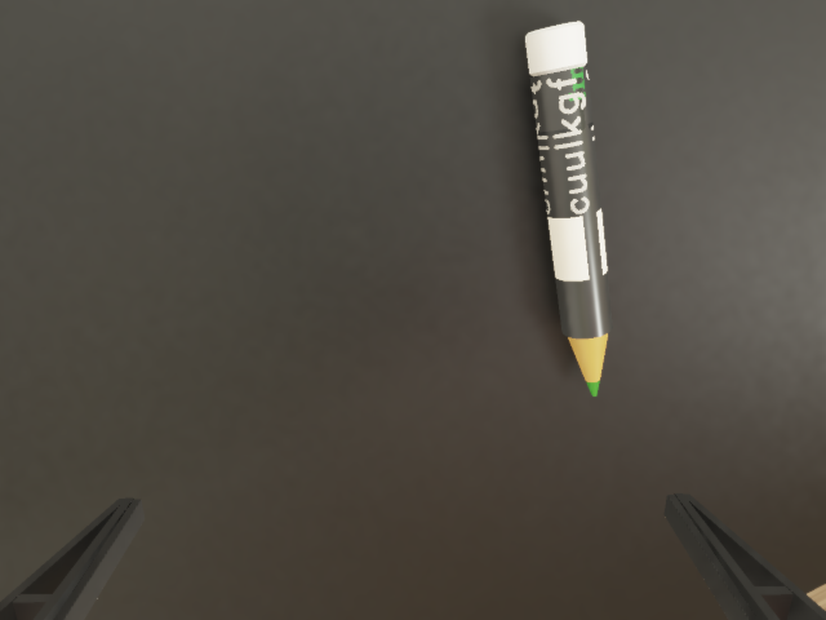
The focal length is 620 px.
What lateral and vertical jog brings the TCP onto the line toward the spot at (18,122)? Left 12.9 centimetres; up 6.6 centimetres
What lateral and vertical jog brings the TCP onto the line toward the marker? Right 5.4 centimetres; up 4.6 centimetres
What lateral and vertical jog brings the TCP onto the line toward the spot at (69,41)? Left 10.7 centimetres; up 9.1 centimetres
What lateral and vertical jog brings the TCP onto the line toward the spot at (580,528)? Right 7.4 centimetres; down 9.9 centimetres
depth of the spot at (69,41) 19.8 centimetres
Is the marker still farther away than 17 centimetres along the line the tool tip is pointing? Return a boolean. False
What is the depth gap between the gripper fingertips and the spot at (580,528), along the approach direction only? 11.5 centimetres
